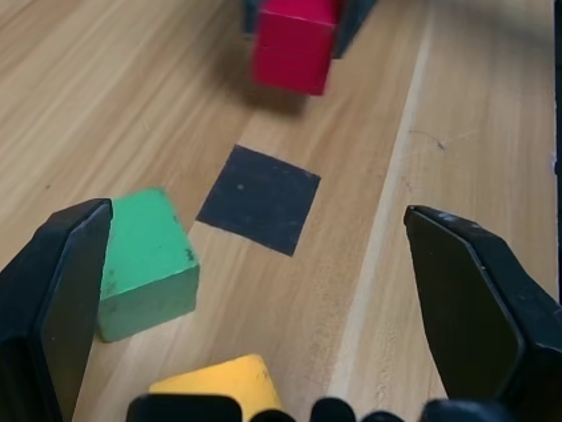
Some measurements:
(1) Let me know the depth of the spot at (x=526, y=209). (in millimeters)
Solution: 287 mm.
(2) I'm checking: the spot at (x=293, y=324) further than 500 mm from the camera?
Solution: No.
(3) What is the direct line distance between the spot at (x=497, y=261) and the spot at (x=52, y=236) (millimeters)?
Solution: 79 mm.
